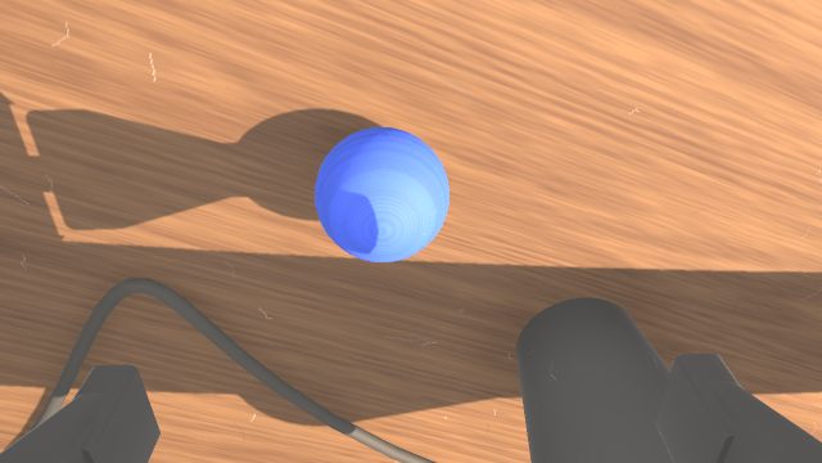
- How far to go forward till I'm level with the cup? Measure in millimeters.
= 58
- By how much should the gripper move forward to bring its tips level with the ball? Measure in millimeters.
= 64
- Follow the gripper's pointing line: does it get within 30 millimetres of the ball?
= yes
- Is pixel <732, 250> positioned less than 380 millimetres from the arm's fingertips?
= yes
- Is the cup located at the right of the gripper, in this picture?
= yes
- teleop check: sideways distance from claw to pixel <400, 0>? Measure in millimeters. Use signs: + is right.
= -1
